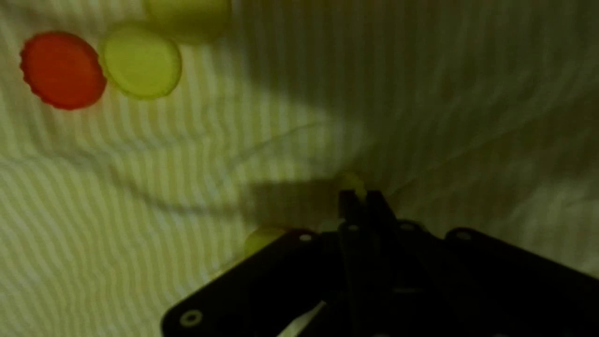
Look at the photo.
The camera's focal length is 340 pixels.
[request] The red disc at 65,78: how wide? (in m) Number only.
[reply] 0.034
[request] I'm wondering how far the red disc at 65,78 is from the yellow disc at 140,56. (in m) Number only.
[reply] 0.035
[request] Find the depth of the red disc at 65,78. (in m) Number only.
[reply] 0.149
